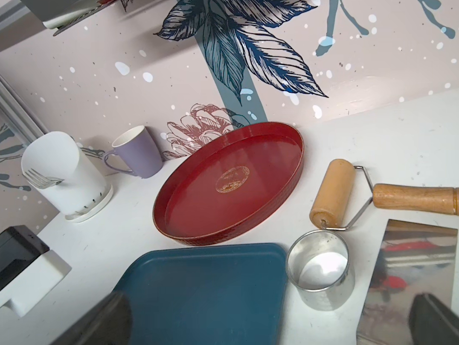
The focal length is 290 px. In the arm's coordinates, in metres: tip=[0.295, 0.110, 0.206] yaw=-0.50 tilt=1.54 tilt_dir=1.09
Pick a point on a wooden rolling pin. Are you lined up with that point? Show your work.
Wooden rolling pin: pixel (448, 201)
Where the gripper would land if lowered vertically: below the picture
Gap right in the picture ≈ 0.142 m
Gap up in the picture ≈ 0.186 m
Picture right, in the arm's axes = (cos(yaw), sin(yaw)) = (cos(-0.50), sin(-0.50)) = (0.878, -0.479)
Picture up, in the arm's axes = (-sin(yaw), cos(yaw)) = (0.479, 0.878)
Move = gap right * picture right + gap up * picture up = 0.142 * (0.878, -0.479) + 0.186 * (0.479, 0.878) = (0.214, 0.095) m
Goal = tip + move = (0.295, 0.110) + (0.214, 0.095) = (0.509, 0.205) m
Length of the move = sqrt(0.214^2 + 0.095^2) = 0.234 m
Lined up (within 0.02 m)? 0.234 >= 0.02, so no
